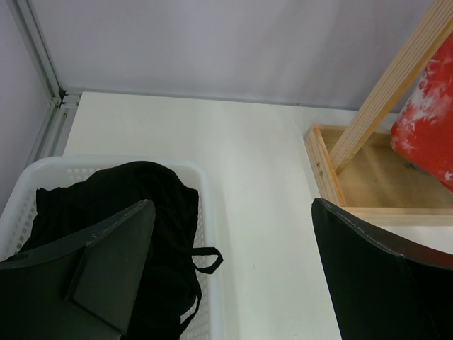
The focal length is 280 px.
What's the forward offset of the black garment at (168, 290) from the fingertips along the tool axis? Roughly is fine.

approx. 15mm

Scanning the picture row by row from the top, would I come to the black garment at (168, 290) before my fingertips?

no

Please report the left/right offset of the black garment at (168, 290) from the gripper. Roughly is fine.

left 70mm

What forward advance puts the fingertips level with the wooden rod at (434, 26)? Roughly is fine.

approx. 288mm

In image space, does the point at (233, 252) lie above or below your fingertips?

below

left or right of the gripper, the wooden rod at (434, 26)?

right

